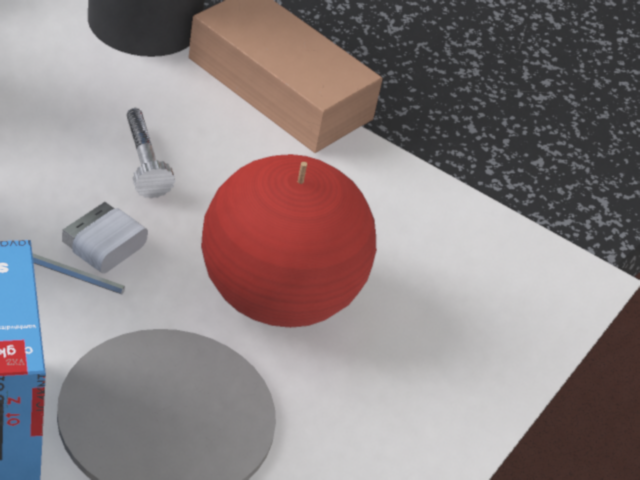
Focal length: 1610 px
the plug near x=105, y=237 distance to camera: 72 cm
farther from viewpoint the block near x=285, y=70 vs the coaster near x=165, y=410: the block
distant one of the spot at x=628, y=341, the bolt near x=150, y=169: the spot at x=628, y=341
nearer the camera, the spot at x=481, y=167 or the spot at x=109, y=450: the spot at x=109, y=450
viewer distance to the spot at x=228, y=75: 82 cm
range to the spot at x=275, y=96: 80 cm
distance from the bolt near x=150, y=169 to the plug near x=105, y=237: 4 cm
